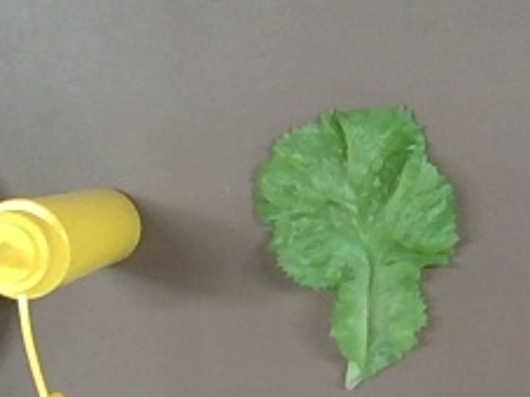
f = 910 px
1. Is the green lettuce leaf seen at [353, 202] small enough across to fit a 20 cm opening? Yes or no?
yes
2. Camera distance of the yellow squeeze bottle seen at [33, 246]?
41.5 cm
